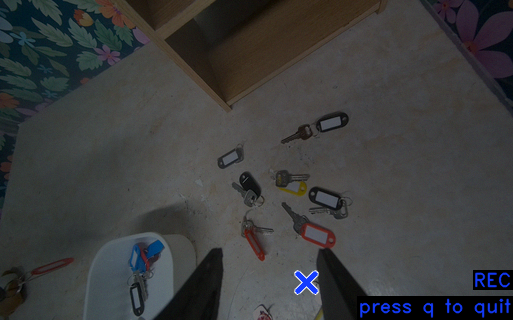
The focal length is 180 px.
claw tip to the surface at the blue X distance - 0.197 metres
